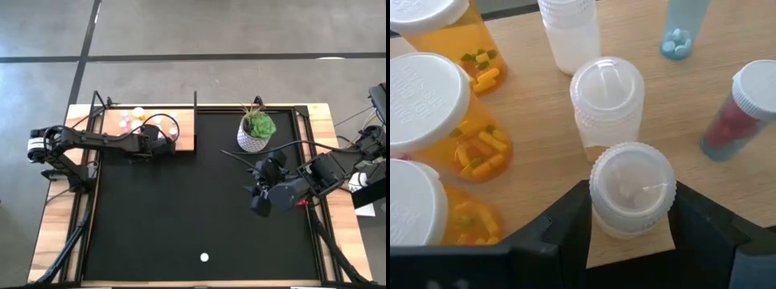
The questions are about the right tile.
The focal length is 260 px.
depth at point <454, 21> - 5.4 in
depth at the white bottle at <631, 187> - 3.7 in
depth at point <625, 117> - 4.3 in
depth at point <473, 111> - 5.3 in
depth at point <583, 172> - 6.3 in
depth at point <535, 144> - 6.7 in
